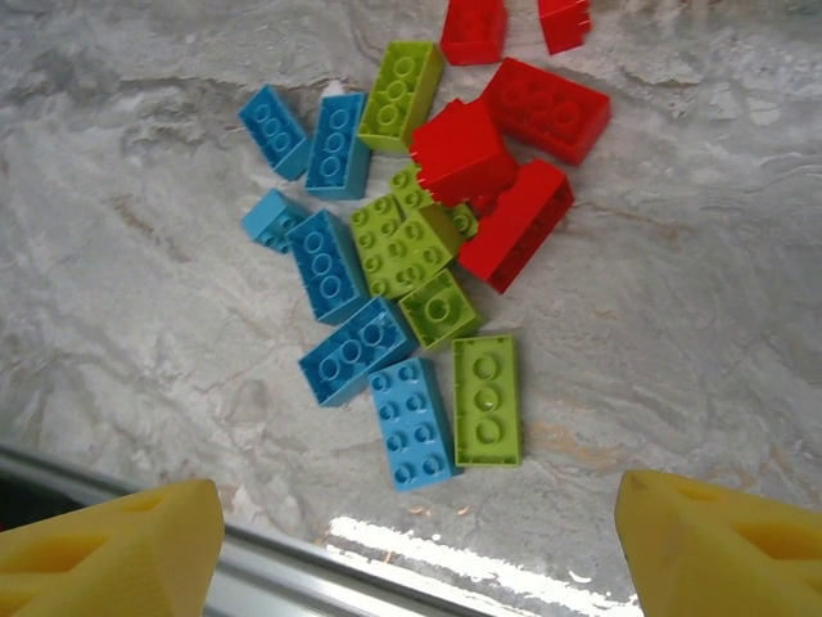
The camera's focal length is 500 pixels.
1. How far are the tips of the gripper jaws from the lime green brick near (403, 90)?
264 mm
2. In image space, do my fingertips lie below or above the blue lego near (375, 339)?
below
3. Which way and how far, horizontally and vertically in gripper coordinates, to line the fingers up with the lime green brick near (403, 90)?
left: 5 mm / up: 63 mm
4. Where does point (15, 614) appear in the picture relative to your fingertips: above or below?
below
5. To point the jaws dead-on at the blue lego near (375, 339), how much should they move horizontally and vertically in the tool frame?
left: 21 mm / down: 63 mm
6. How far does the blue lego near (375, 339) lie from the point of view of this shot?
281 mm
